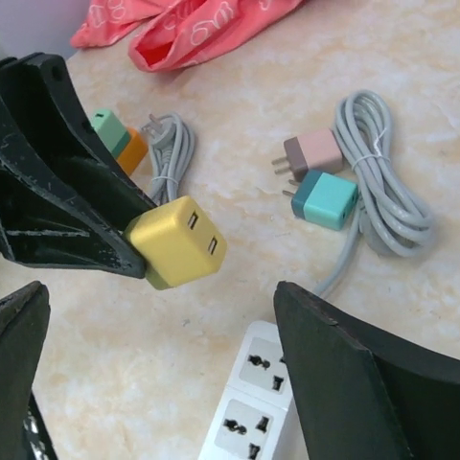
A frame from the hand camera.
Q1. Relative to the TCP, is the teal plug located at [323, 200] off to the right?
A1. yes

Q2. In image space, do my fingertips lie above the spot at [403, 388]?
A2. Yes.

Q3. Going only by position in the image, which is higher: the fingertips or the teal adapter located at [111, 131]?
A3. The teal adapter located at [111, 131] is higher in the image.

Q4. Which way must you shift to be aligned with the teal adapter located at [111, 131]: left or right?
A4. Measured against the claw, the teal adapter located at [111, 131] lies left.

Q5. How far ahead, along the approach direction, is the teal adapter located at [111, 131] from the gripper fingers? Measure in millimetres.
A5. Looking down the gripper's axis, the fingertips are behind the teal adapter located at [111, 131] by 300mm.

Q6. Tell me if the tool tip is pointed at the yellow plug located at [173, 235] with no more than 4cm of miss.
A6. yes

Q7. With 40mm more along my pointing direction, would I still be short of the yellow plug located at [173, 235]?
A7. yes

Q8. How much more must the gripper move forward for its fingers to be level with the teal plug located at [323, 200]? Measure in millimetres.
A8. The approach-axis offset between the TCP and the teal plug located at [323, 200] is 170mm.

